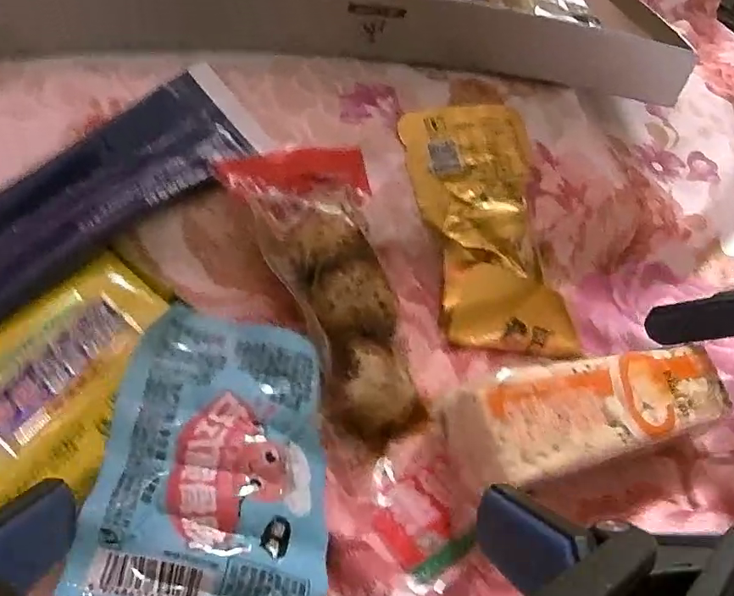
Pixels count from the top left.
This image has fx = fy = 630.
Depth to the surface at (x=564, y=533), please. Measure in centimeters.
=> 10.3 cm
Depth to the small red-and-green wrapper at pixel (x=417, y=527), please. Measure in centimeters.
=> 17.4 cm
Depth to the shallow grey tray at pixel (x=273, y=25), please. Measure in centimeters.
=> 22.6 cm
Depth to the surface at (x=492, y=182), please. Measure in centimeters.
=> 24.1 cm
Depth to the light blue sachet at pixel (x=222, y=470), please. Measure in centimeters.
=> 15.2 cm
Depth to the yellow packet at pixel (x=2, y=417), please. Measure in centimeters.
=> 13.7 cm
